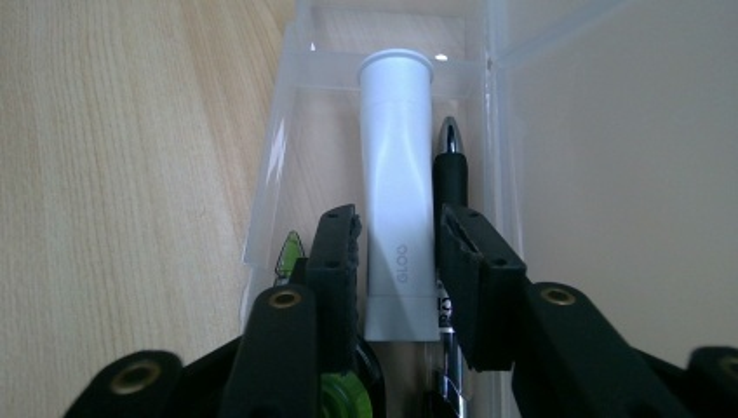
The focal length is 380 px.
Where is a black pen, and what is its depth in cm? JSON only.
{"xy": [451, 169], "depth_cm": 10.4}
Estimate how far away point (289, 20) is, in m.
0.158
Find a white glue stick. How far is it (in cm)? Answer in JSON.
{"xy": [397, 175], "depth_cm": 8.9}
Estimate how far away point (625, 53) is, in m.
0.155
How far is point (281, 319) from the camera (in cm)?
6.3
